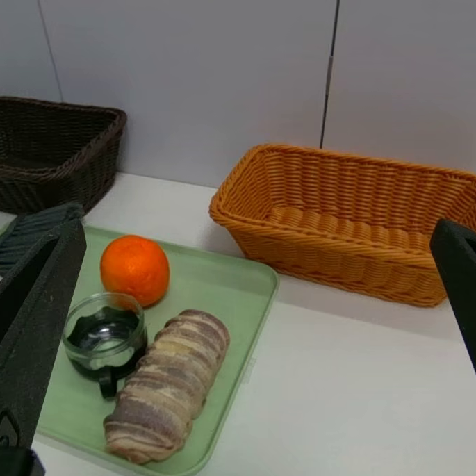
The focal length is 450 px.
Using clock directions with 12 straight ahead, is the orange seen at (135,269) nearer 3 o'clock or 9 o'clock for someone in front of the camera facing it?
3 o'clock
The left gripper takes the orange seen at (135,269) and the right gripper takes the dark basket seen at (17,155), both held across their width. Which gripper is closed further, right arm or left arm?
left arm
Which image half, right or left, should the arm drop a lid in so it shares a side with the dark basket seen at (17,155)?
left
